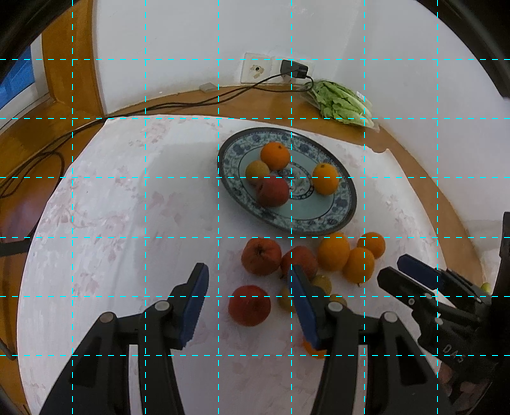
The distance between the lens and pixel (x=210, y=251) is seventeen centimetres.
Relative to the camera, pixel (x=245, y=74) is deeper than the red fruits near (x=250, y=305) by twenty-seven centimetres.
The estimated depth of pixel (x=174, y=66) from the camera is twenty-nine centimetres.
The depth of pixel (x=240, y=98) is thirty-six centimetres.
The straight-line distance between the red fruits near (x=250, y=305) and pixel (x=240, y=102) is thirty-eight centimetres.
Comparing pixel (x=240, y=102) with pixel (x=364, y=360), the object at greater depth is pixel (x=240, y=102).
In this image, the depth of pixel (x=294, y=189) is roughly twenty-two centimetres.
